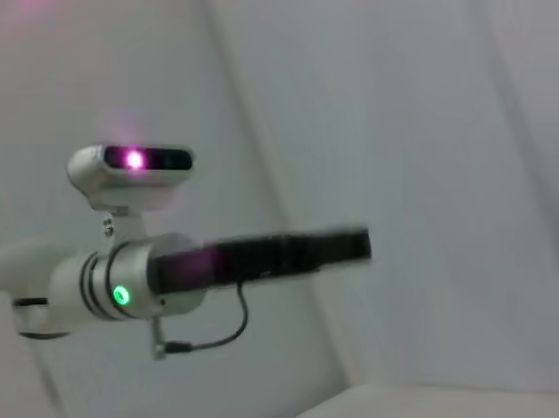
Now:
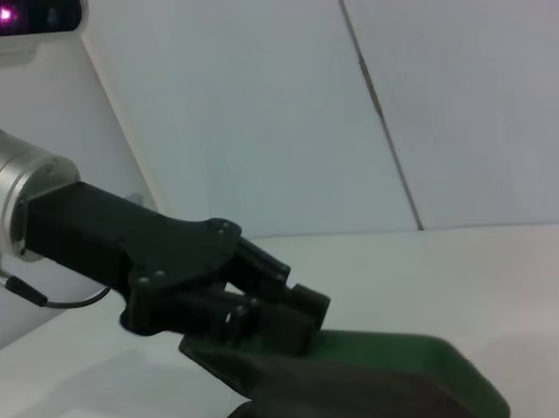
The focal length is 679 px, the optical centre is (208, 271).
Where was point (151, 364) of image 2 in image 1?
out of view
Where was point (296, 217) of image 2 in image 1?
[500, 365]
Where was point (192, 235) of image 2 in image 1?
moved
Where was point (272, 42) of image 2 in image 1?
[483, 205]
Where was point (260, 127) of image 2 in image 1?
[466, 278]
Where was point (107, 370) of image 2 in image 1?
out of view
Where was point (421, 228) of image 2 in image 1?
out of view
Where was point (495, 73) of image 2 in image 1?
out of view
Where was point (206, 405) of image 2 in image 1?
out of view
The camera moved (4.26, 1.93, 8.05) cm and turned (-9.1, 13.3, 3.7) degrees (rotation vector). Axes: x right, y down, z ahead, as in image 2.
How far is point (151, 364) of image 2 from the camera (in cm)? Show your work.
Match in image 1: out of view, so can't triangulate
Estimated depth ≈ 55.4 cm
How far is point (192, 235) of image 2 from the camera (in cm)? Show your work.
Match in image 1: it moved, so can't triangulate
Estimated depth ≈ 31.0 cm
